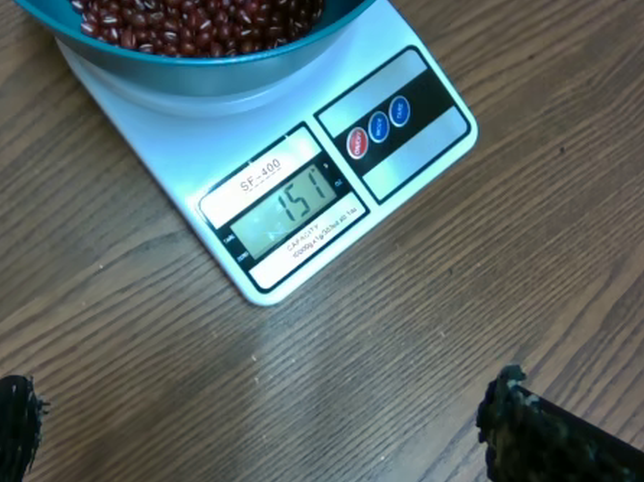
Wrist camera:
Along the camera's axes, how far is it from the display seen at (299, 199) to the white scale seen at (286, 163) in each of left/right, up/down and forward/back? Give it in centimetres.
left: 0.6 centimeters; up: 1.7 centimeters; forward: 0.0 centimeters

In terms of width, is the display smaller than 1 centimeter?
no

